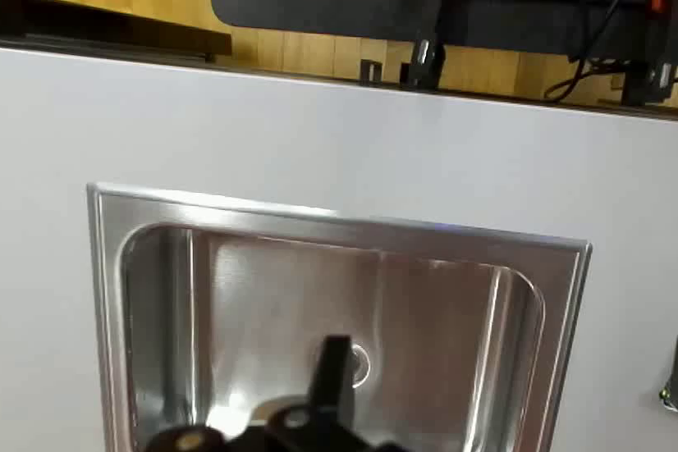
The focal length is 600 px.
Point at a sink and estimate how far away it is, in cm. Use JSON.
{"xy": [330, 230], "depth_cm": 56.9}
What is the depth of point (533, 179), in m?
0.539
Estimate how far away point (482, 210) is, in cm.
55.2
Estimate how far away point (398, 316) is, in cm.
68.5
